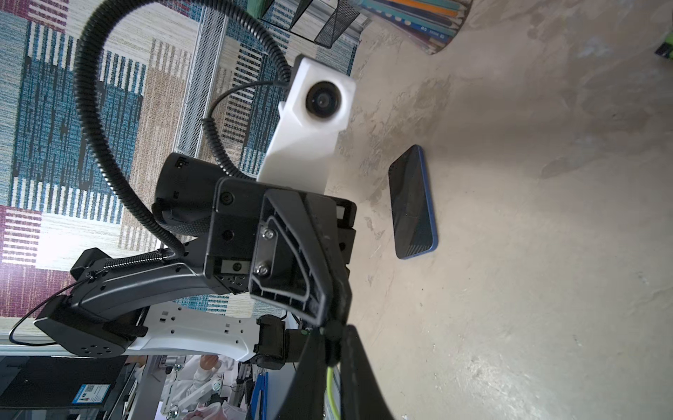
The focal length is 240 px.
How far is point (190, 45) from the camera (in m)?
0.62
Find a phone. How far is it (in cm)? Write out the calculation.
Location: (414, 229)
Edges: (402, 154), (418, 255)
Apparent size = sqrt((418 - 402)**2 + (255 - 154)**2) = 102 px
Actual size ~ 15.0 cm
Depth = focal length * actual size / apparent size = 240 * 15.0 / 102 = 35.3 cm
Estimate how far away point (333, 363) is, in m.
0.09
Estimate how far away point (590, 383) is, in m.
0.16
